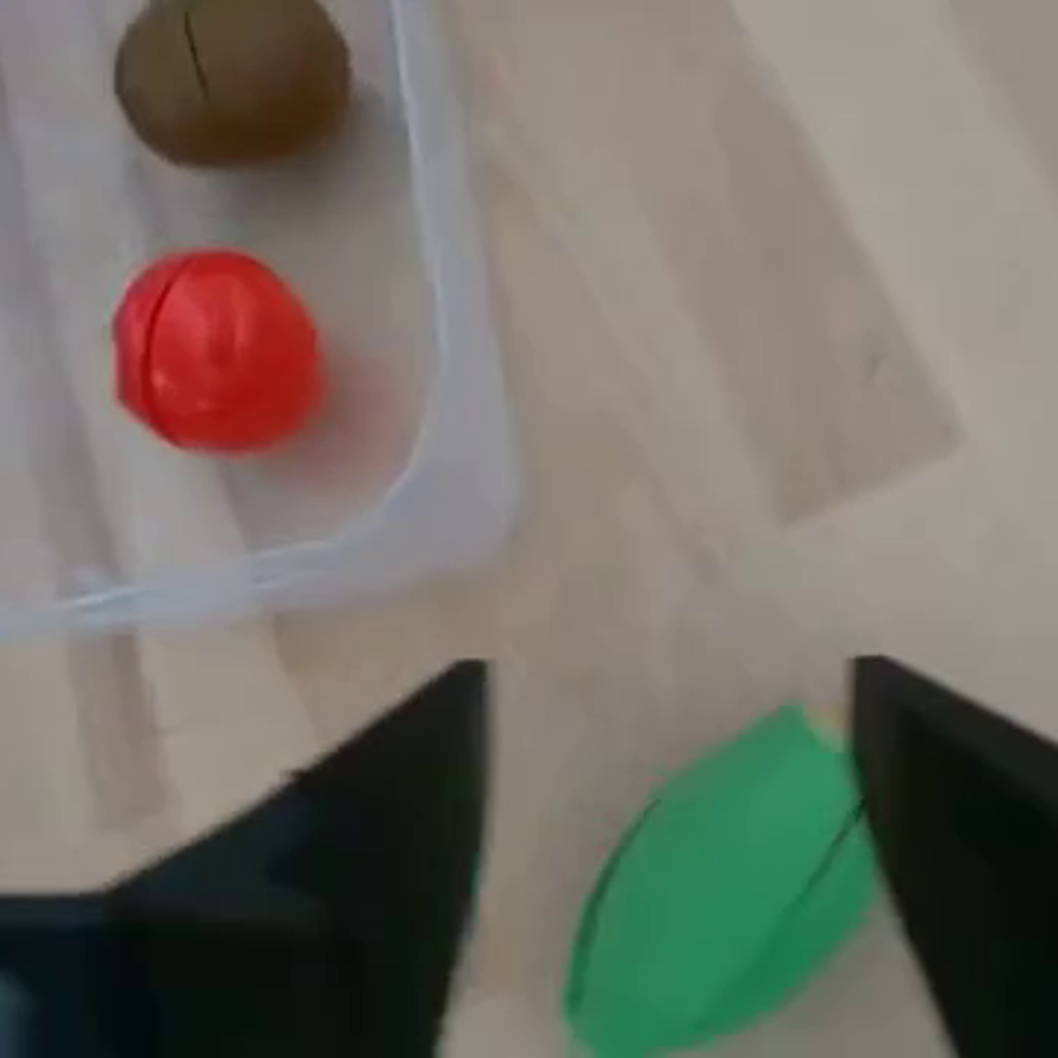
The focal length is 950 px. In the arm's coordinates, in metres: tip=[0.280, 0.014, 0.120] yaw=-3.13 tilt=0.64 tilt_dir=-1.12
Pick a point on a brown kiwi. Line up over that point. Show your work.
Brown kiwi: pixel (230, 63)
Spot straight below the gripper: (766, 712)
Gap right in the image: about -0.135 m
Gap up in the image: about 0.172 m
Image right, in the arm's axes = (cos(yaw), sin(yaw)) = (cos(-3.13), sin(-3.13)) = (-1.000, -0.012)
Image up, in the arm's axes = (-sin(yaw), cos(yaw)) = (0.012, -1.000)
Move = gap right * image right + gap up * image up = -0.135 * (-1.000, -0.012) + 0.172 * (0.012, -1.000) = (0.137, -0.170) m
Goal = tip + move = (0.280, 0.014) + (0.137, -0.170) = (0.417, -0.156) m
Length of the move = sqrt(0.137^2 + (-0.170)^2) = 0.218 m
Already lined up (within 0.02 m)? 0.218 >= 0.02, so no
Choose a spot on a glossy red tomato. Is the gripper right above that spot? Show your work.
Glossy red tomato: pixel (216, 336)
Spot straight below the gripper: (766, 712)
Gap right in the image: about -0.127 m
Gap up in the image: about 0.088 m
Image right, in the arm's axes = (cos(yaw), sin(yaw)) = (cos(-3.13), sin(-3.13)) = (-1.000, -0.012)
Image up, in the arm's axes = (-sin(yaw), cos(yaw)) = (0.012, -1.000)
Move = gap right * image right + gap up * image up = -0.127 * (-1.000, -0.012) + 0.088 * (0.012, -1.000) = (0.128, -0.086) m
Goal = tip + move = (0.280, 0.014) + (0.128, -0.086) = (0.408, -0.072) m
Length of the move = sqrt(0.128^2 + (-0.086)^2) = 0.154 m
Lined up (within 0.02 m)? 0.154 >= 0.02, so no
